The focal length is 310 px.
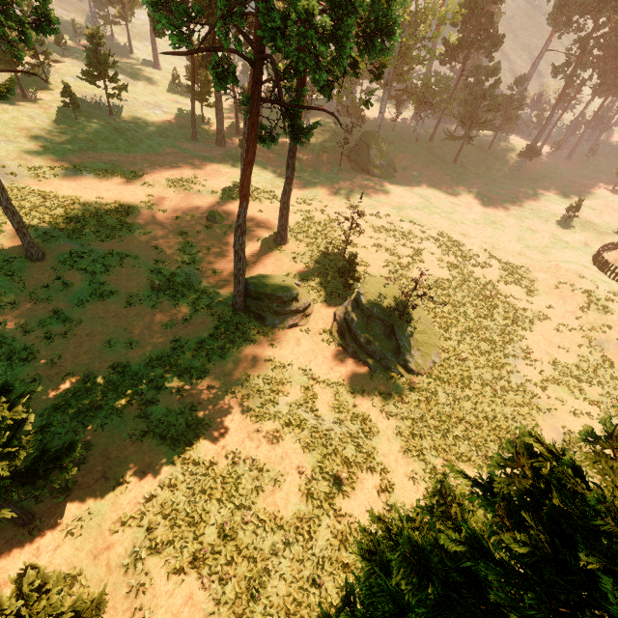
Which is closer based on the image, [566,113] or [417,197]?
[417,197]

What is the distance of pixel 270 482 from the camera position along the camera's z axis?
1362 cm

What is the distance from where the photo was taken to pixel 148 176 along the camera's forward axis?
106 ft

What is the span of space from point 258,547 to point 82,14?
106079 mm

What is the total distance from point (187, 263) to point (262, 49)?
50.4ft

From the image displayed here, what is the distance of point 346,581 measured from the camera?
20.1 feet

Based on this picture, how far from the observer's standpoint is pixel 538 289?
29.7 meters

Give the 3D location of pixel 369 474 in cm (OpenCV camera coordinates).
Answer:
(294, 808, 1507)

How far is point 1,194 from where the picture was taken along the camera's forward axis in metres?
17.8

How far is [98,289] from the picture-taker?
2025 centimetres

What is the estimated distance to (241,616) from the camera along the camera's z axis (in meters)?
10.0

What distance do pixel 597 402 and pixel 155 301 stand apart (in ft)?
97.6

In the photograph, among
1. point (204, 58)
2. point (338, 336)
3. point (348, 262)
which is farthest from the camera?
point (204, 58)

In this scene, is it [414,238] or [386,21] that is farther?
[414,238]

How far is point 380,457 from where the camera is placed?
15961mm

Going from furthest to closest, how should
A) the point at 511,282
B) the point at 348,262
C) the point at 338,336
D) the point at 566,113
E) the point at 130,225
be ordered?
the point at 566,113
the point at 511,282
the point at 130,225
the point at 348,262
the point at 338,336

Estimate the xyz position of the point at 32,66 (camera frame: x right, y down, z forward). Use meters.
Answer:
(-33.41, -29.33, 37.31)

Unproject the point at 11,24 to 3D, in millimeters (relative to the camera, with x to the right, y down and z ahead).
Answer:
(-11614, -11087, 12047)

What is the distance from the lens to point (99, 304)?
64.5ft

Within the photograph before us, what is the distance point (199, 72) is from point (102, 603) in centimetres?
5758

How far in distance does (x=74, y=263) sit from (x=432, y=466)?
83.5 ft

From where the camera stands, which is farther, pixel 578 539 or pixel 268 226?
pixel 268 226

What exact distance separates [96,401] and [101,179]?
2474 centimetres
